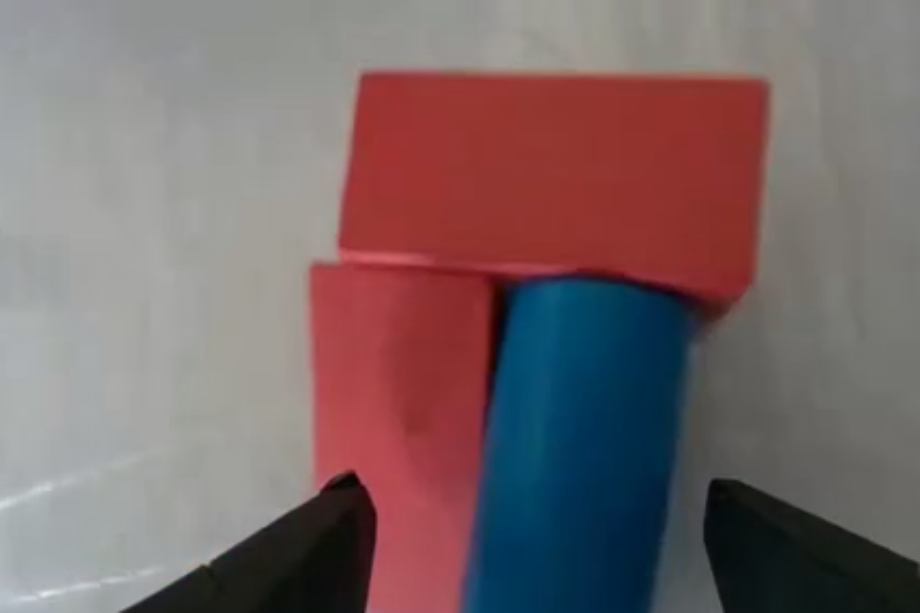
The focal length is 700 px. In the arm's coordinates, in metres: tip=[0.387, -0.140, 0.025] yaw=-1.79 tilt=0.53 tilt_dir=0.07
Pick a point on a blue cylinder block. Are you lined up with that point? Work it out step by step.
Blue cylinder block: at (571, 509)
Where the gripper would land: (544, 506)
Offset right in the picture ≈ 0.005 m
Offset up in the picture ≈ 0.000 m
Picture right, in the arm's axes = (cos(yaw), sin(yaw)) = (cos(-1.79), sin(-1.79)) = (-0.217, -0.976)
Picture up, in the arm's axes = (-sin(yaw), cos(yaw)) = (0.976, -0.217)
Move = offset right × picture right + offset up × picture up = 0.005 × (-0.217, -0.976) + 0.000 × (0.976, -0.217) = (-0.001, -0.005) m
Target = tip + move = (0.387, -0.140) + (-0.001, -0.005) = (0.386, -0.145) m
Distance to move = √((-0.001)² + (-0.005)²) = 0.005 m
Lined up (within 0.02 m)? 0.005 < 0.02, so yes
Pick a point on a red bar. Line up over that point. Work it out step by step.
Red bar: at (399, 425)
Where the gripper would land: (544, 506)
Offset right in the picture ≈ -0.024 m
Offset up in the picture ≈ 0.014 m
Picture right, in the arm's axes = (cos(yaw), sin(yaw)) = (cos(-1.79), sin(-1.79)) = (-0.217, -0.976)
Picture up, in the arm's axes = (-sin(yaw), cos(yaw)) = (0.976, -0.217)
Move = offset right × picture right + offset up × picture up = -0.024 × (-0.217, -0.976) + 0.014 × (0.976, -0.217) = (0.019, 0.020) m
Target = tip + move = (0.387, -0.140) + (0.019, 0.020) = (0.406, -0.120) m
Distance to move = √(0.019² + 0.020²) = 0.028 m
Lined up before the move (within 0.02 m)? 0.028 ≥ 0.02, so no
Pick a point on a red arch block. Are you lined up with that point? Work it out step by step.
Red arch block: at (550, 174)
Where the gripper would land: (544, 506)
Offset right in the picture ≈ 0.003 m
Offset up in the picture ≈ 0.049 m
Picture right, in the arm's axes = (cos(yaw), sin(yaw)) = (cos(-1.79), sin(-1.79)) = (-0.217, -0.976)
Picture up, in the arm's axes = (-sin(yaw), cos(yaw)) = (0.976, -0.217)
Move = offset right × picture right + offset up × picture up = 0.003 × (-0.217, -0.976) + 0.049 × (0.976, -0.217) = (0.047, -0.014) m
Target = tip + move = (0.387, -0.140) + (0.047, -0.014) = (0.434, -0.154) m
Distance to move = √(0.047² + (-0.014)²) = 0.049 m
Lined up (within 0.02 m)? 0.049 ≥ 0.02, so no
